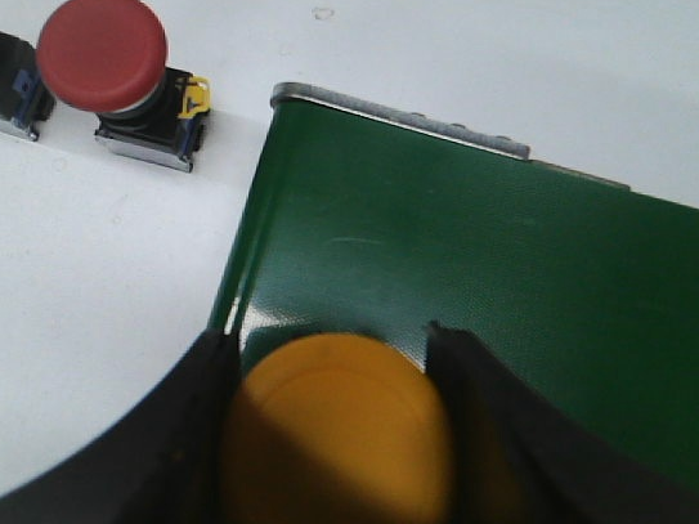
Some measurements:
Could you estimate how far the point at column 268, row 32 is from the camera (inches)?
10.5
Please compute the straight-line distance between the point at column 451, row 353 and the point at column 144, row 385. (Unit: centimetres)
16.3
